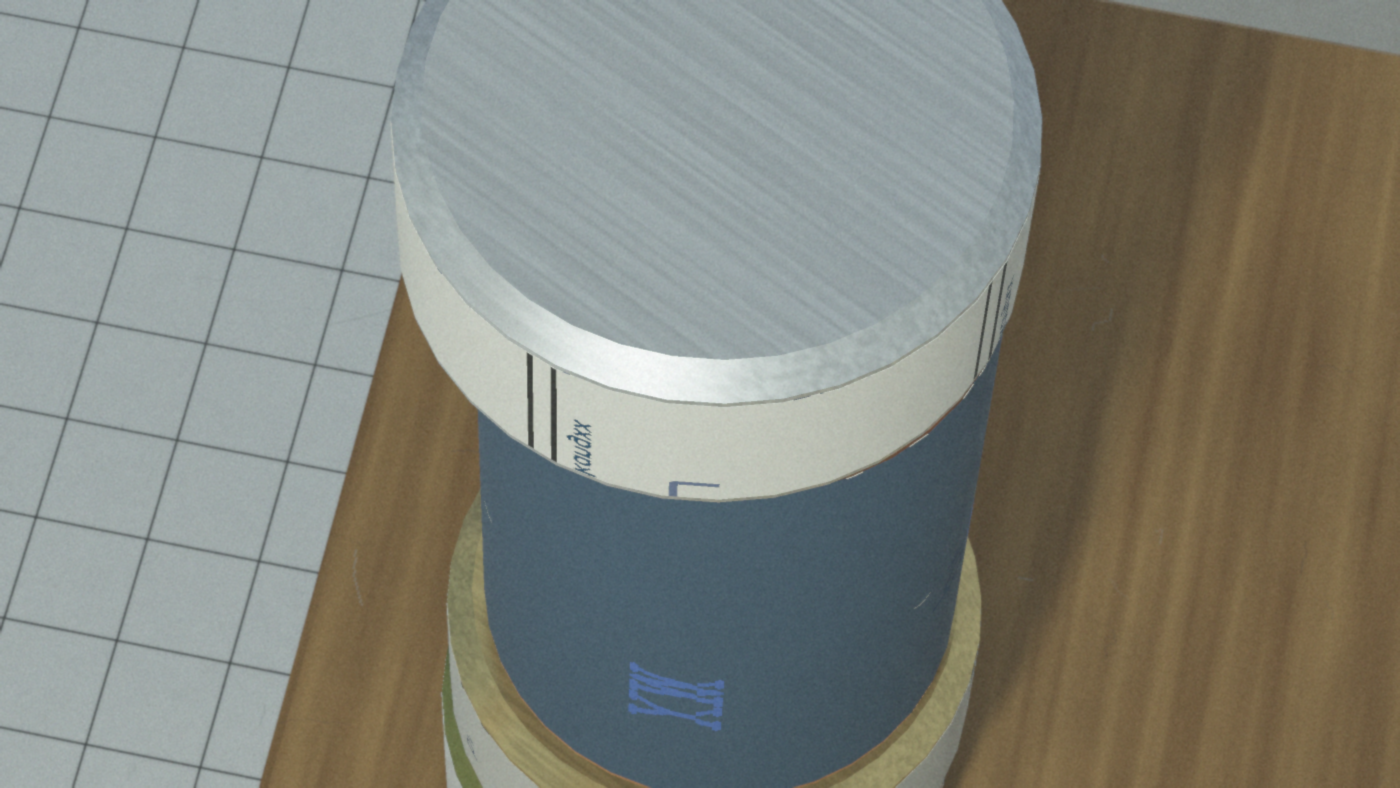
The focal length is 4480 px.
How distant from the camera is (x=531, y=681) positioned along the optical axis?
2.242 feet

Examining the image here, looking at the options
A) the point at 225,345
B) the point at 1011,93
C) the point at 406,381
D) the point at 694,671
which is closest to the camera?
the point at 1011,93

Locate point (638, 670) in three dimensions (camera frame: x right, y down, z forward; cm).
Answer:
(-0.9, 4.0, 65.2)

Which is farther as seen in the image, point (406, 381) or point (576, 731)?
point (406, 381)

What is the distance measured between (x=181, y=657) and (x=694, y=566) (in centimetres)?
94.4

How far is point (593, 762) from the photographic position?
689 mm

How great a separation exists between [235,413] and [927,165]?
40.62 inches

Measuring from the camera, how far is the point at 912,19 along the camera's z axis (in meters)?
0.59

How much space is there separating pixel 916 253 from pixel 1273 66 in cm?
28.7

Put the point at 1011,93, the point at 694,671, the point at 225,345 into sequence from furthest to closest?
the point at 225,345 > the point at 694,671 > the point at 1011,93

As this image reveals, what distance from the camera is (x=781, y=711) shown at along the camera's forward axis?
66.1cm

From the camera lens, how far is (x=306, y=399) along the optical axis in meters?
1.59

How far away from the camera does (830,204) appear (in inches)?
22.60

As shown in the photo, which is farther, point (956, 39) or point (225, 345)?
point (225, 345)

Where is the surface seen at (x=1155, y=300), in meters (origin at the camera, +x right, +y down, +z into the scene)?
(0.083, -0.017, 0.818)

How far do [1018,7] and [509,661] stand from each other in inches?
8.46

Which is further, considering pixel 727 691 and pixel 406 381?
pixel 406 381

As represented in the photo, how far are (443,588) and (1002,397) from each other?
10.7 cm

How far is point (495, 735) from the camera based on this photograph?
27.55 inches

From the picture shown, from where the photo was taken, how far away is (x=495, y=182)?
57.4cm

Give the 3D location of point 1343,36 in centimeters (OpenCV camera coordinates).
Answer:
(16.0, -8.9, 111.5)

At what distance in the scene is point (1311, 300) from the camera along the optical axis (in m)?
0.82

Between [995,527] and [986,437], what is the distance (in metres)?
0.02
